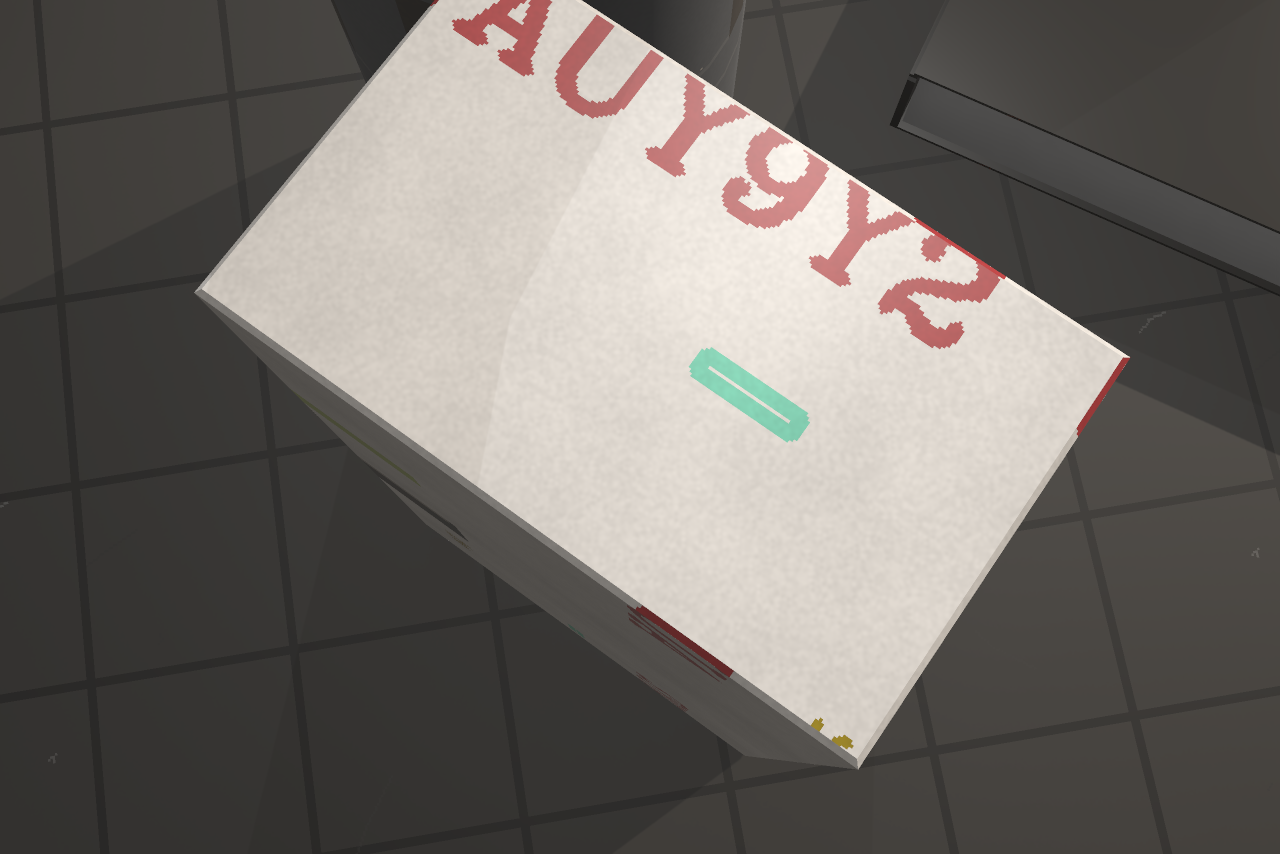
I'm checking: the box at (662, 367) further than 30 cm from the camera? No
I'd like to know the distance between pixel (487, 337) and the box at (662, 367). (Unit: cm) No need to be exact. That's roughly 2 cm.
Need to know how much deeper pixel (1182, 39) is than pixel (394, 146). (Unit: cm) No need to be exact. The gap is 16 cm.
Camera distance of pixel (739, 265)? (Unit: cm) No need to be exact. I'd say 16 cm.
